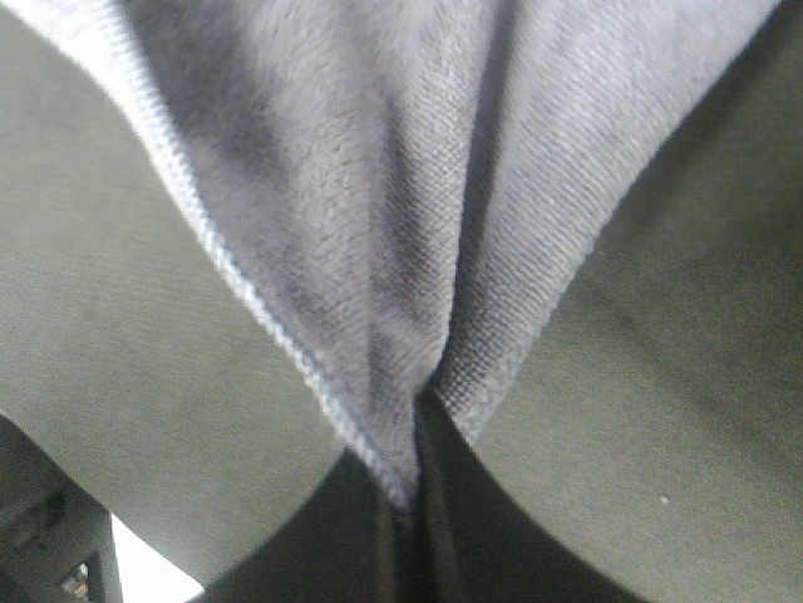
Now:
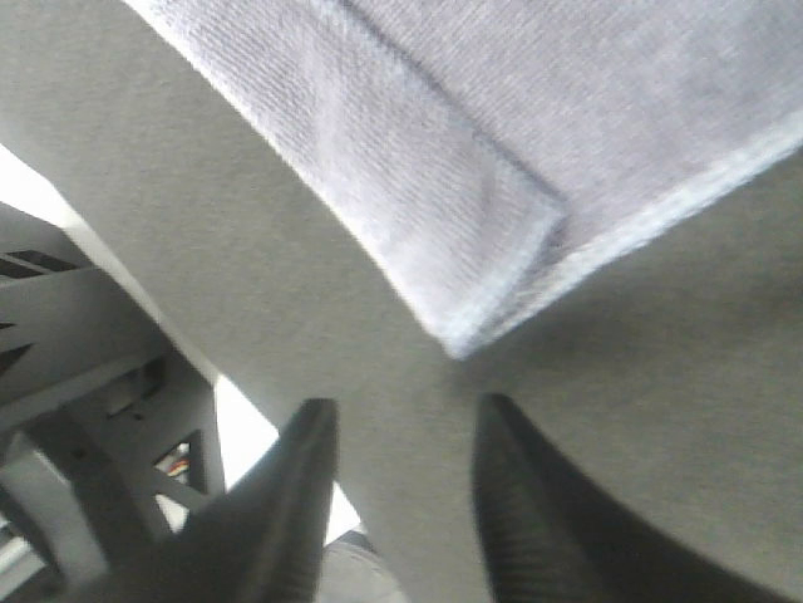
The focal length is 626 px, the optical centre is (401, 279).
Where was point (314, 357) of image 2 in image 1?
[159, 491]
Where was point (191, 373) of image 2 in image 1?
[87, 501]
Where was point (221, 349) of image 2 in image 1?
[99, 492]
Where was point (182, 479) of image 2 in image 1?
[84, 598]
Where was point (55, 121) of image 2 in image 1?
out of view
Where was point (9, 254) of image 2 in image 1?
out of view
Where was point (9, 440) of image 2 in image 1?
out of view
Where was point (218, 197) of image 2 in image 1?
[91, 400]
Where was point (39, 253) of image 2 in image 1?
out of view
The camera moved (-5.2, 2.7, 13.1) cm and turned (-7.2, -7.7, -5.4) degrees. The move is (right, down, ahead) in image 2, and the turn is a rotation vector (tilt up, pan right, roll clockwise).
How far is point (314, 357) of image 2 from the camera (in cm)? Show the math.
In image 1: (159, 491)
Lens distortion: small
Without the rotation = (159, 491) rotated by (7.2, 7.7, 5.4) degrees = (244, 382)
Disparity in x = 244 - 314 = -70 px
Pixels from centre = 244 - 401 = -157 px
Depth = (focal length * move right - pixels from centre * move ahead) / disparity = (626 * (-5.2) - (-157) * 13.1) / (-70) = (-3255.2 - (-2056.7)) / (-70) = -1198.5 / (-70) = 17.1 cm
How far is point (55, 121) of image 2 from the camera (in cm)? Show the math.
In image 1: out of view, so can't triangulate
Depth by eye: about 18.4 cm
